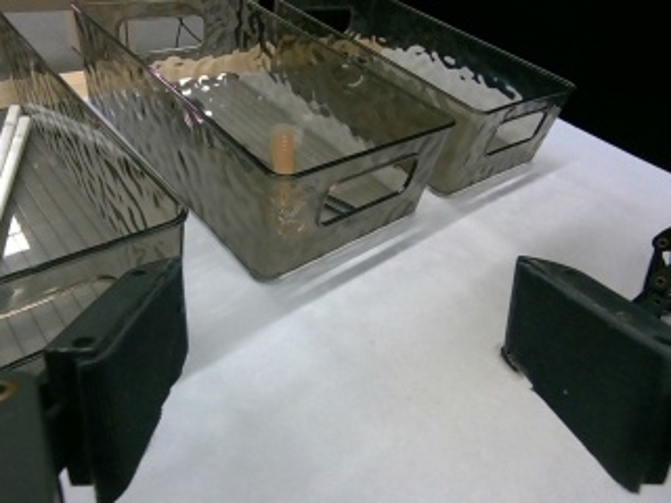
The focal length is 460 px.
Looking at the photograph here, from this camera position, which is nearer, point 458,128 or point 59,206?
point 59,206

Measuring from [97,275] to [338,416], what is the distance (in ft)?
0.409

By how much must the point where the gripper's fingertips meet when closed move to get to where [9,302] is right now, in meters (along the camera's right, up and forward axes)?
(-0.114, -0.010, 0.033)

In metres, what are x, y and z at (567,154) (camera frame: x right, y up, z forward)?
(0.242, 0.102, 0.488)

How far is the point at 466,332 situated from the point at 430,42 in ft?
1.187

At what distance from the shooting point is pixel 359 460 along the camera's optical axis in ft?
0.666

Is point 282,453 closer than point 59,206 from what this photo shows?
Yes

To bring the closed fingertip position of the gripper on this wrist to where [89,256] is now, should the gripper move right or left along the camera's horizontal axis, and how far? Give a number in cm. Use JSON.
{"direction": "left", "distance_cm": 9.2}

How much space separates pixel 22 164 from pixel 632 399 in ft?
1.153

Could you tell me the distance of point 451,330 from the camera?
10.71 inches

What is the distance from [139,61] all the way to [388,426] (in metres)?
0.258

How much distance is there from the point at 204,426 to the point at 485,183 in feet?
1.035

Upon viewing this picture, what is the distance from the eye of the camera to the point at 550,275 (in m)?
0.089

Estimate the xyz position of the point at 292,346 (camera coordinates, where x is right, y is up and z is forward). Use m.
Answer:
(-0.023, -0.050, 0.240)

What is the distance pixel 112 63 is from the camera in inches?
12.32

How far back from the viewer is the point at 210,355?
225mm

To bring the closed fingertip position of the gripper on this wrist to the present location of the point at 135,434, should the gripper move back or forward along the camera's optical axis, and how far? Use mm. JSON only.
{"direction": "back", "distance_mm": 42}

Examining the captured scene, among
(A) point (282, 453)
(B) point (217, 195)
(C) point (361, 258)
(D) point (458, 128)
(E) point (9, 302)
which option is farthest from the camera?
(D) point (458, 128)

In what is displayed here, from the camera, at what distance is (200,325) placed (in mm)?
237

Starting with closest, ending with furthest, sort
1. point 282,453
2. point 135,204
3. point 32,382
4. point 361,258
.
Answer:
point 32,382, point 282,453, point 135,204, point 361,258

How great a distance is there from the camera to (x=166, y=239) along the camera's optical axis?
18.2 centimetres

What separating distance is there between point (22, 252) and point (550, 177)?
1.427 feet

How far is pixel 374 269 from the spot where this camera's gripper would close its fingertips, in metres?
0.185

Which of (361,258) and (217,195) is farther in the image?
(361,258)

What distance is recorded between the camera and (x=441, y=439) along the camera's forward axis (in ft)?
0.721

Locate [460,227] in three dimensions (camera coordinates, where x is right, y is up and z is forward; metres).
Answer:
(0.094, 0.018, 0.352)

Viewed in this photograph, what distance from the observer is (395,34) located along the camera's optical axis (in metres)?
0.534
